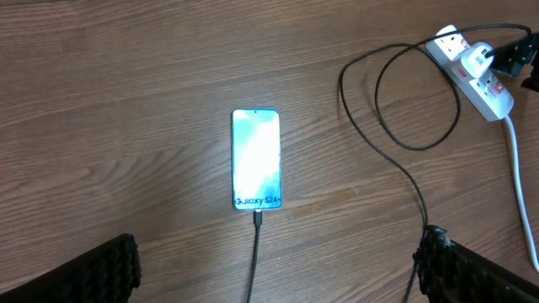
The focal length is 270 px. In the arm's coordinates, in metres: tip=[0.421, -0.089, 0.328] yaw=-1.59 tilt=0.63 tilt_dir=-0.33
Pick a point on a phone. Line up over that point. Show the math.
Phone: pixel (257, 186)
Going straight down, the gripper lands at: (221, 203)
Error right in the image ≈ 0.054 m
Error up in the image ≈ 0.027 m
Image right, in the arm's axes = (cos(yaw), sin(yaw)) = (cos(-1.59), sin(-1.59)) = (-0.019, -1.000)
Image up, in the arm's axes = (-sin(yaw), cos(yaw)) = (1.000, -0.019)
Move = error right × image right + error up × image up = 0.054 × (-0.019, -1.000) + 0.027 × (1.000, -0.019) = (0.026, -0.055) m
New position = tip + move = (0.421, -0.089) + (0.026, -0.055) = (0.447, -0.144) m
Length of the move = √(0.026² + (-0.055)²) = 0.061 m
Already lined up (within 0.02 m)? 0.061 ≥ 0.02, so no
